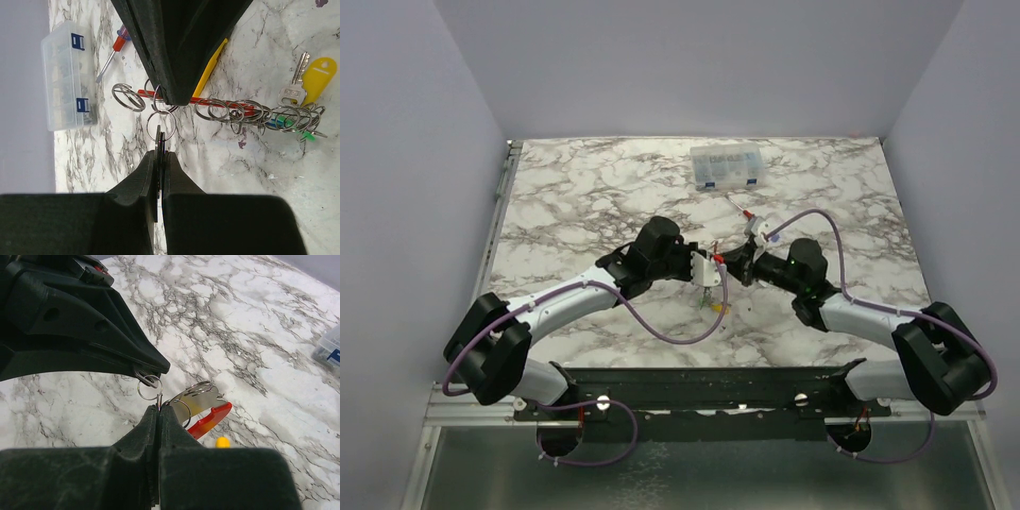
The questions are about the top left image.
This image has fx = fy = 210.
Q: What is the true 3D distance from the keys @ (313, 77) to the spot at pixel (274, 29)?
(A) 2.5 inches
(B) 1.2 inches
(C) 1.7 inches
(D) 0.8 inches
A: A
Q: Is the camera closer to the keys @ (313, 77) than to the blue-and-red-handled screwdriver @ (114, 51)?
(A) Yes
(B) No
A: A
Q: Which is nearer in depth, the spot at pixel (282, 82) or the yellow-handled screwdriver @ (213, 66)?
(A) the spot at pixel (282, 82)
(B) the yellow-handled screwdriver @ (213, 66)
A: A
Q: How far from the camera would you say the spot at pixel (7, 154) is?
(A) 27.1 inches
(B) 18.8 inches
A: B
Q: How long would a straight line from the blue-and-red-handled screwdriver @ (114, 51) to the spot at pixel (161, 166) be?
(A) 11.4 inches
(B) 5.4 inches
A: A
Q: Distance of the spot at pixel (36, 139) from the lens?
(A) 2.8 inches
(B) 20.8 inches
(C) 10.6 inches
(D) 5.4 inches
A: B
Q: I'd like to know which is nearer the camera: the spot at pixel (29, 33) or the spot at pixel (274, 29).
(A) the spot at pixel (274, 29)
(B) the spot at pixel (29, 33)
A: A
